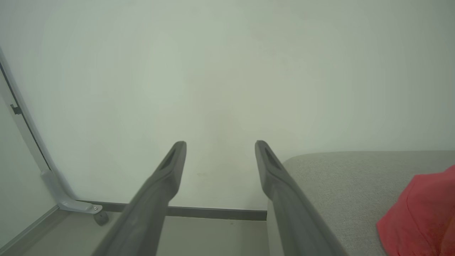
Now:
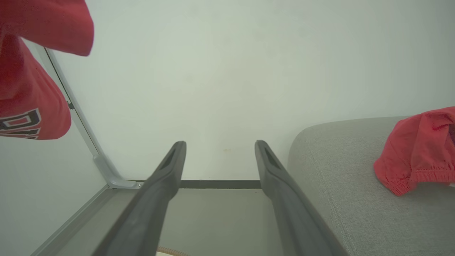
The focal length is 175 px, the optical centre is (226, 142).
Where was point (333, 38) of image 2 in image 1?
[325, 60]
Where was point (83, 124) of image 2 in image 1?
[32, 133]
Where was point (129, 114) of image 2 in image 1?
[87, 125]
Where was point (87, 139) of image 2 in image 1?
[35, 150]
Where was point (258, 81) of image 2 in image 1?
[240, 100]
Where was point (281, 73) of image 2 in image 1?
[266, 94]
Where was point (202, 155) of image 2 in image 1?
hidden
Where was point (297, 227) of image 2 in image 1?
on the gripper
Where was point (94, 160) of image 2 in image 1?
[42, 176]
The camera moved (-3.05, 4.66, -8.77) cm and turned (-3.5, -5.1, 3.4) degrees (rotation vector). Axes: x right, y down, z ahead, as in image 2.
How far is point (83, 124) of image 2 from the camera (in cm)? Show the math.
In image 1: (32, 133)
Lens distortion: too large to triangulate
Estimated depth: about 78.1 cm
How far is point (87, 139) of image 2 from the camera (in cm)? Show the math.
In image 1: (35, 150)
Lens distortion: too large to triangulate
Estimated depth: about 79.5 cm
